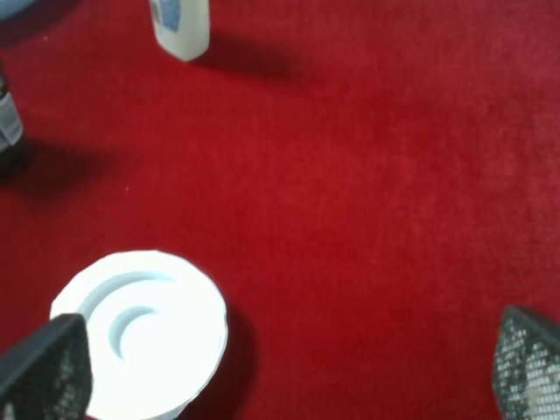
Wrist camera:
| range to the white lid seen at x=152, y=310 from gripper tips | 0.23 m |
